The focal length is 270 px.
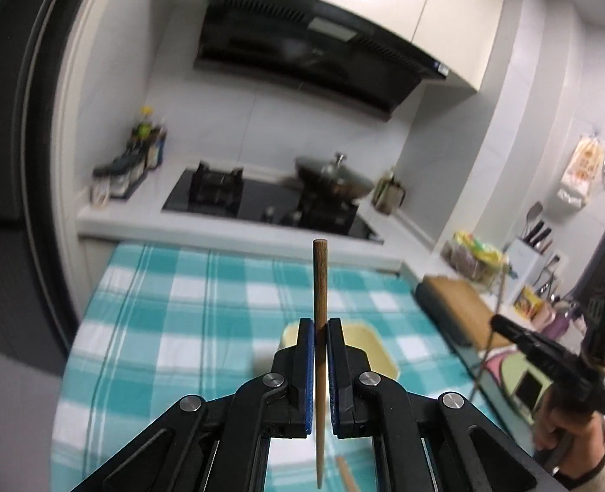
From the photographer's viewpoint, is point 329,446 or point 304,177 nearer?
point 329,446

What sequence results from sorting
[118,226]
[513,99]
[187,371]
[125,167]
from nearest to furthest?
[187,371]
[118,226]
[125,167]
[513,99]

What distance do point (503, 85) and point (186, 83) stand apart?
4.199 feet

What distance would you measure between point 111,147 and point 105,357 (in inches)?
27.37

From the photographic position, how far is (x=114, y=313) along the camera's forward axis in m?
0.421

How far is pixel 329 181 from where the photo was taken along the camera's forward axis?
872 mm

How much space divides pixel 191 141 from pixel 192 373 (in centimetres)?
99.6

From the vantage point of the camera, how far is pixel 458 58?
28.13 inches

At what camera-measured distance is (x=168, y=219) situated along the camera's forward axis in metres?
0.663

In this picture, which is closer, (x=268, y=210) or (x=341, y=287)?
(x=341, y=287)

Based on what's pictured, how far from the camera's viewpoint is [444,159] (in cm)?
100.9

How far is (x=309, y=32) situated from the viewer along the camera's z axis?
74.0cm

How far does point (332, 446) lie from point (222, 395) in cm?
19.3

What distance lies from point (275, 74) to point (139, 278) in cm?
87.9

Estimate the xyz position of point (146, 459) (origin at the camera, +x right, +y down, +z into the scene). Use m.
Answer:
(-0.039, 0.050, 0.041)

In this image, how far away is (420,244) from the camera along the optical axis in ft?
3.547

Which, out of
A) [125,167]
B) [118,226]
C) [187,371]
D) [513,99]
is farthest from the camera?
[513,99]

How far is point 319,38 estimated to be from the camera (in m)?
0.765

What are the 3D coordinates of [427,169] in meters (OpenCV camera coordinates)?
(0.570, -0.358, 1.106)

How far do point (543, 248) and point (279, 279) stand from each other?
1.003m

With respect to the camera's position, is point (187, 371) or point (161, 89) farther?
point (161, 89)

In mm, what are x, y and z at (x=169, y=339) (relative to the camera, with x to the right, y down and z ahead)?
(-245, 167, 425)

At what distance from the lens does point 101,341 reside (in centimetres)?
35.8
